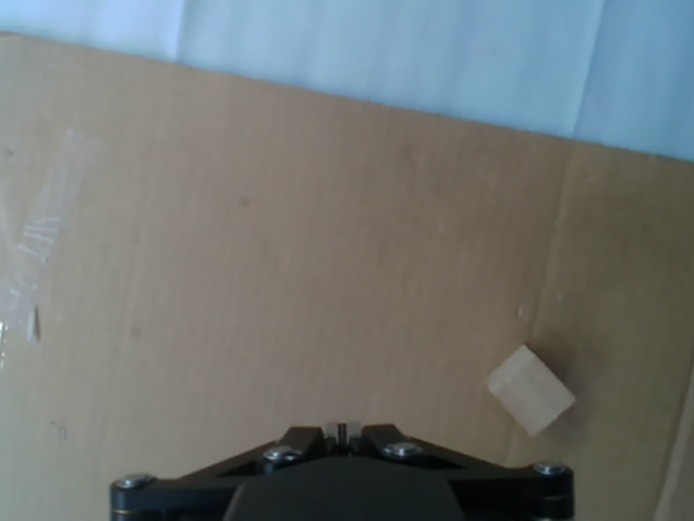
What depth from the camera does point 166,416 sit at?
0.366 m

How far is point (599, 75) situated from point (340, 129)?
13.8 cm

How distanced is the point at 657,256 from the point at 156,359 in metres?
0.275

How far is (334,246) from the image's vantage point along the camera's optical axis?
1.156ft

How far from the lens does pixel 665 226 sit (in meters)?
0.342

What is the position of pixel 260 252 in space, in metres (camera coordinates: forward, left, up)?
(0.355, 0.047, 0.004)

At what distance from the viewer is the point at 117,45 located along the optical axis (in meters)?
0.352

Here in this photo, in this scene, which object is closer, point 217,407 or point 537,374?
point 537,374

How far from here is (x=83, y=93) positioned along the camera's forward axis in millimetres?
352

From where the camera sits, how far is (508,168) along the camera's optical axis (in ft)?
1.130

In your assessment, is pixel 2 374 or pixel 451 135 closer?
pixel 451 135

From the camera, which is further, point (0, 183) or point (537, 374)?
point (0, 183)

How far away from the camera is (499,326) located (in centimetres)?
35.1

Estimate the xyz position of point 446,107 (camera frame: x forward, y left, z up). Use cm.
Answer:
(34.7, -5.3, 8.1)

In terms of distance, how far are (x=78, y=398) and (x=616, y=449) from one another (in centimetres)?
29.6

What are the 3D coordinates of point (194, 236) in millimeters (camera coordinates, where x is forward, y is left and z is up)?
(356, 83, 13)

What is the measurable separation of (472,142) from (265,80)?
4.51 inches

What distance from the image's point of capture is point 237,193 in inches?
13.89

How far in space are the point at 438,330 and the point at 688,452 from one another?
5.83 inches

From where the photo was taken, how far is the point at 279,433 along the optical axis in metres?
0.363

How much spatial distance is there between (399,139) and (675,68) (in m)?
0.148
